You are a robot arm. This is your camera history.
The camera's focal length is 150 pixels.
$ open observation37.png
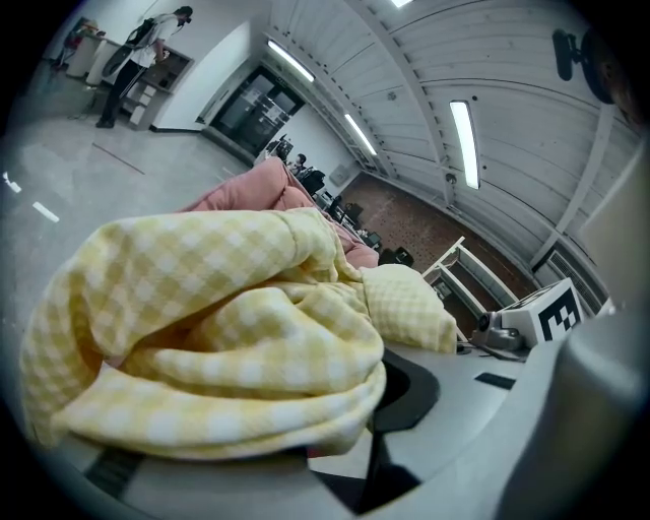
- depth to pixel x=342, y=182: 15.0 feet.
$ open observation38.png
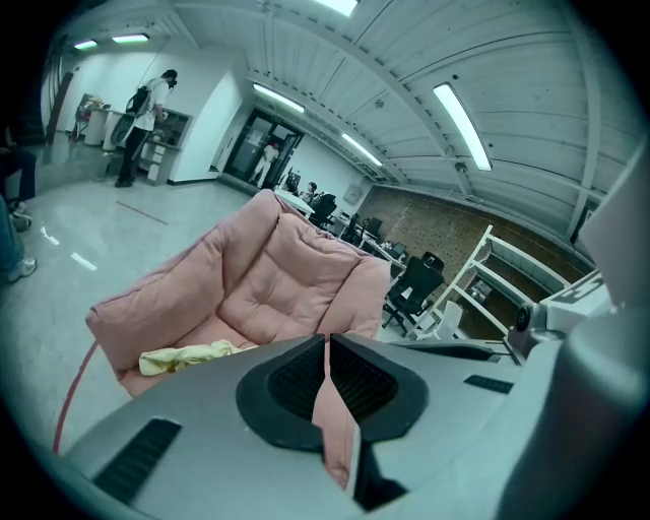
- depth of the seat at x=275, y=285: 1.8 feet.
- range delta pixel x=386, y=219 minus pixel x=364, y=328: 11.9 feet.
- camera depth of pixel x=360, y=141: 10.2 feet.
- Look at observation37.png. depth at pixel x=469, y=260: 6.2 feet.
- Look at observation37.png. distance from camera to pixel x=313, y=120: 11.2 feet.
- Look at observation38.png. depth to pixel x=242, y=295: 1.7 feet.
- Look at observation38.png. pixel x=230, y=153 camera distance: 11.8 feet.
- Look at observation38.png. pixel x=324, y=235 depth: 2.1 feet.
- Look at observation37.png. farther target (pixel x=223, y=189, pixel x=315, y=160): Pixel x=315, y=160.
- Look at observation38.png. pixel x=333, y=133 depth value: 11.0 feet.
